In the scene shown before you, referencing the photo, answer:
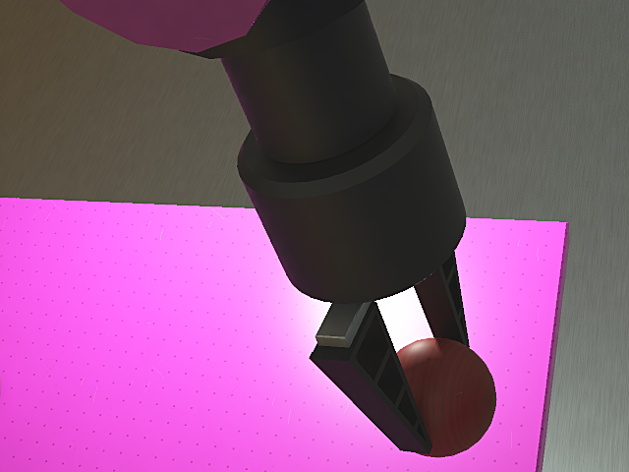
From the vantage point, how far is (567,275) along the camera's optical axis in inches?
67.55

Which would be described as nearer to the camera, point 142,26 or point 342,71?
point 142,26

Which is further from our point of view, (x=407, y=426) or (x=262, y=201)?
(x=407, y=426)

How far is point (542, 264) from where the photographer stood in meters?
0.914

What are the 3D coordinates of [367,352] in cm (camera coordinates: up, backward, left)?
(-4.9, -43.9, -2.2)

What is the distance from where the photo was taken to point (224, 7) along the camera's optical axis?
31.4 cm

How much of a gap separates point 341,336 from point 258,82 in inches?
4.15

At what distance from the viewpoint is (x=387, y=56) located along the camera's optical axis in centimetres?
215.7

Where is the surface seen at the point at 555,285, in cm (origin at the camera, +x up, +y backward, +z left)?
(-4.2, -89.7, -20.6)

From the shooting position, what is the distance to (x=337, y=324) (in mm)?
414

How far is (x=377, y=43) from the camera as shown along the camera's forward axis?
38.3 cm

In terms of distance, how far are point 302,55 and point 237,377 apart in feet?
1.917

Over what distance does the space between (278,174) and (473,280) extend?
55.2cm

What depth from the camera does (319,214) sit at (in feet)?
1.267

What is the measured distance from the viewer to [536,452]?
804 mm

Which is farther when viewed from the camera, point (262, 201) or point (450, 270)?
point (450, 270)

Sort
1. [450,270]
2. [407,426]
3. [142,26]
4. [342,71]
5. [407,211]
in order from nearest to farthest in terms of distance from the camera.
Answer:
1. [142,26]
2. [342,71]
3. [407,211]
4. [407,426]
5. [450,270]

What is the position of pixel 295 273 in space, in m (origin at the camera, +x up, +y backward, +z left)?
(-0.015, -0.421, 0.008)

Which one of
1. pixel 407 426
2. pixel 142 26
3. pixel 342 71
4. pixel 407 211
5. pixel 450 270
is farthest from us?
pixel 450 270

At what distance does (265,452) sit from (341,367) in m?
0.463

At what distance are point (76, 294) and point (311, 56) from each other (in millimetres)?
702

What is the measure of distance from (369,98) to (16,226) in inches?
30.96

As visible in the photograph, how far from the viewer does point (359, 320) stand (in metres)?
0.416
